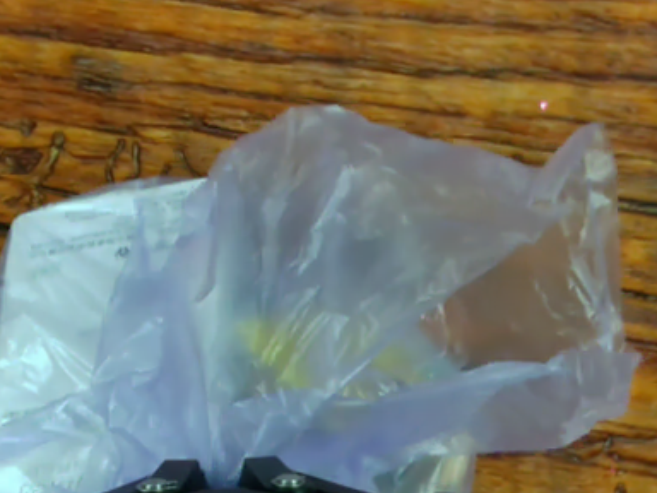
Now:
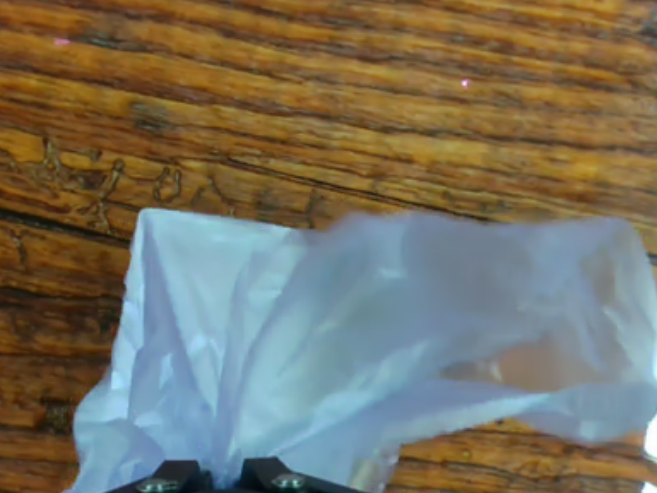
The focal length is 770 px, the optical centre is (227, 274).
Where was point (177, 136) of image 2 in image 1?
[134, 97]
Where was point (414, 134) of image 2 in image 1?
[464, 77]
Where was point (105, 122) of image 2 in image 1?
[39, 84]
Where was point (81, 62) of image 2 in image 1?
[9, 10]
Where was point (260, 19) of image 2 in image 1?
out of view
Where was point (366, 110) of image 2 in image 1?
[394, 48]
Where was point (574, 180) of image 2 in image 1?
out of view
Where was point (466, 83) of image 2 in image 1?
[533, 3]
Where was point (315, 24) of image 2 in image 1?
out of view
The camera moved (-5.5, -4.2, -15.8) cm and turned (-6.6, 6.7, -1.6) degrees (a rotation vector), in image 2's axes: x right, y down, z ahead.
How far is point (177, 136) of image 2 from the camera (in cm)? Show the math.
Match in image 1: (134, 97)
Lens distortion: small
Corrected for the turn = (134, 97) rotated by (6.6, -6.7, 1.6) degrees = (42, -8)
Disparity in y = -8 - 136 = -144 px
Pixels from centre = -8 - 274 = -282 px
Depth = (focal length · move down - pixels from centre · move ahead) / disparity = (770 · (-4.2) - (-282) · (-15.8)) / (-144) = (-3234 - 4455.6) / (-144) = -7689.6 / (-144) = 53.4 cm
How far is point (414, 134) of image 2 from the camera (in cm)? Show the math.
Match in image 1: (464, 77)
Lens distortion: small
Corrected for the turn = (464, 77) rotated by (6.6, -6.7, 1.6) degrees = (382, -8)
Disparity in y = -8 - 134 = -142 px
Pixels from centre = -8 - 274 = -282 px
Depth = (focal length · move down - pixels from centre · move ahead) / disparity = (770 · (-4.2) - (-282) · (-15.8)) / (-142) = (-3234 - 4455.6) / (-142) = -7689.6 / (-142) = 54.2 cm
